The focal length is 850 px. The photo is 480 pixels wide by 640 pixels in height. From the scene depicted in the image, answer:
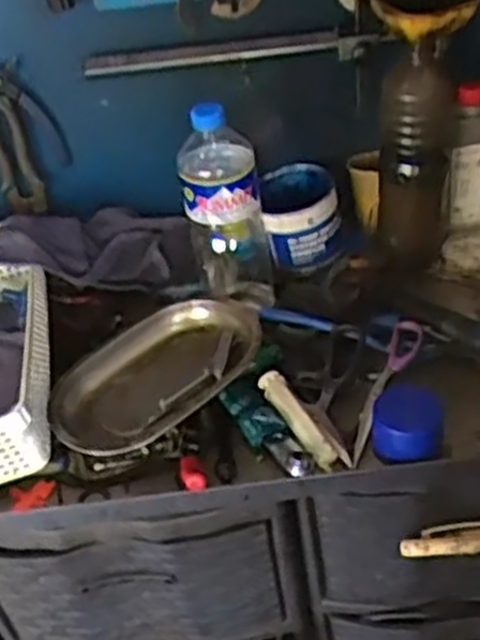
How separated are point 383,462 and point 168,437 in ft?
0.674

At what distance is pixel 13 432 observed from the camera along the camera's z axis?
74.7 centimetres

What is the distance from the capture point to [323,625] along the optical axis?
954 millimetres

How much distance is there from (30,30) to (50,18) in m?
0.027

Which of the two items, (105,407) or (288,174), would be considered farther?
(288,174)

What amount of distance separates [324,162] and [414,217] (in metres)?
0.132

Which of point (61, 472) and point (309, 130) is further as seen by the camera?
point (309, 130)

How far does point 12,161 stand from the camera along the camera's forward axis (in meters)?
0.997

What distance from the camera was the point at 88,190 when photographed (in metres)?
1.052

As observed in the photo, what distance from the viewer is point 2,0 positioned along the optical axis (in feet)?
2.885

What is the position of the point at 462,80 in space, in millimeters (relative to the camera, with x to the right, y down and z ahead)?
(243, -261, 928)

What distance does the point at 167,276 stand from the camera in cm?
100.9

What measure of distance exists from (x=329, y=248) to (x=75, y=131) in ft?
1.080

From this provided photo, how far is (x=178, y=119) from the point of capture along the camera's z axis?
3.302ft

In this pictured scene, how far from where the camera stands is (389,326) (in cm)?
89.9

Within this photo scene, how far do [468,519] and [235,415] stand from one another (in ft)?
0.817

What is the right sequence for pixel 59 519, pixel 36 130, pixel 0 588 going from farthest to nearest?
pixel 36 130 > pixel 0 588 > pixel 59 519

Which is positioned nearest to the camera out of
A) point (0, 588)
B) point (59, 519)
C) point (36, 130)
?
point (59, 519)

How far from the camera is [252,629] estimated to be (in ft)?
2.986

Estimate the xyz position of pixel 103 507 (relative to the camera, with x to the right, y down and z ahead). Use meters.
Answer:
(-0.123, 0.169, 0.761)

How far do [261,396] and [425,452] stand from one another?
16.5 cm

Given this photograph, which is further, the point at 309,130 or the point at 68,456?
the point at 309,130

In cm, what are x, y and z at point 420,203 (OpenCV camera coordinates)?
(20.6, -13.3, 96.6)
